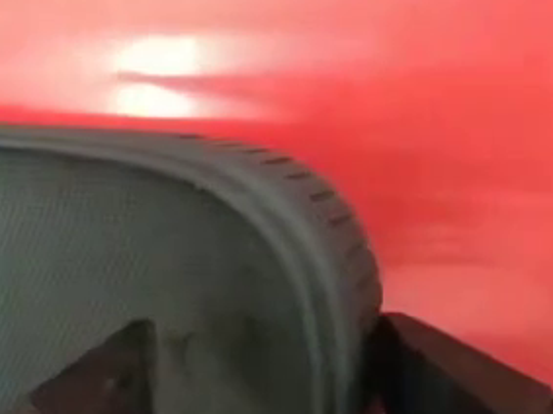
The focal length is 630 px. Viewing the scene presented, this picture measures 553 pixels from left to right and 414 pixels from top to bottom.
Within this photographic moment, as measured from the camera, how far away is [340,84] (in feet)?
0.60

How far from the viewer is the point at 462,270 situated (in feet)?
0.64

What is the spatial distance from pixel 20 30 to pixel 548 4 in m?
0.15

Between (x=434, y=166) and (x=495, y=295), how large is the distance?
43mm

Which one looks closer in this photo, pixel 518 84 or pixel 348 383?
pixel 348 383

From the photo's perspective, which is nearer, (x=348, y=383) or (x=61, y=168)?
(x=348, y=383)

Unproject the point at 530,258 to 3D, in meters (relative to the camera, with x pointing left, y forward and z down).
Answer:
(-0.074, 0.193, 0.015)

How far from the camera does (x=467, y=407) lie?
77mm

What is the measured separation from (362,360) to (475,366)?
0.90 inches

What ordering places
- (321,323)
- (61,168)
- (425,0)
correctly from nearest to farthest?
(321,323), (61,168), (425,0)

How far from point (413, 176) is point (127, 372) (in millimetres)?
128

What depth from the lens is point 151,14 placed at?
0.18m

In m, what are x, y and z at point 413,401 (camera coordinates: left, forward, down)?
(-0.019, 0.092, 0.028)

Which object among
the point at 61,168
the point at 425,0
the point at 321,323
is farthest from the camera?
the point at 425,0

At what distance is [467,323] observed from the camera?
7.70 inches

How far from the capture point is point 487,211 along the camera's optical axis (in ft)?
0.62

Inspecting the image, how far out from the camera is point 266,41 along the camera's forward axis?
0.18 meters

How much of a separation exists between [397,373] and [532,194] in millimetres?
111

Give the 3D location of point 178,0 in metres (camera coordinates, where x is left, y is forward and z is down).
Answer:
(0.028, 0.182, -0.059)

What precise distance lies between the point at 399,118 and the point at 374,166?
0.051 feet

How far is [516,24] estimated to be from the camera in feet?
0.59

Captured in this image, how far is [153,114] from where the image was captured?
0.19 m

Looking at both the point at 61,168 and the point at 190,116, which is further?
the point at 190,116
